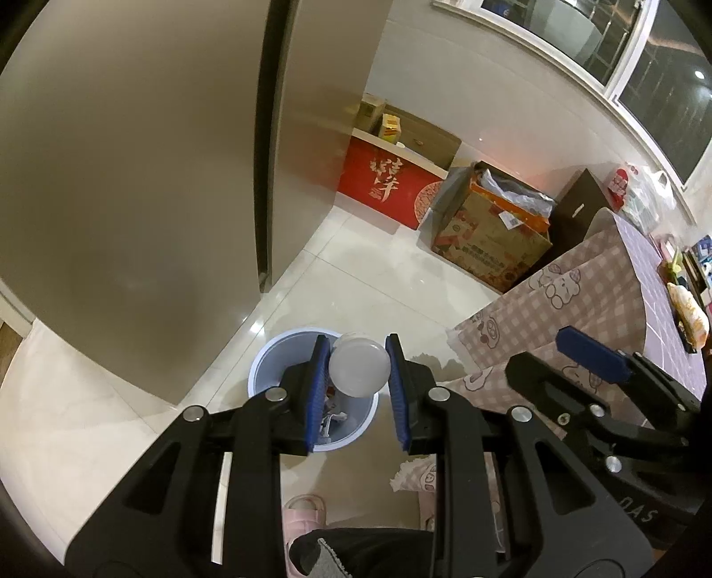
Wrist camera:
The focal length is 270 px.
In this image, the spot at (330, 89) is behind the checked cloth seen at (578, 311) by roughly twenty-four centimetres.
In camera coordinates, the spot at (409, 355) has a depth of eighty-three centimetres.
The printed carton seen at (489, 240) has a depth from the camera of ninety-six centimetres.
The distance between the camera and the spot at (438, 218) comes out to one hundred twenty-six centimetres.
Taking the spot at (129, 341) as the reference, the spot at (341, 113) is farther away by thirty-four centimetres.
distance from the checked cloth seen at (578, 311) to the printed carton seen at (489, 240) is roughly seventy-five centimetres
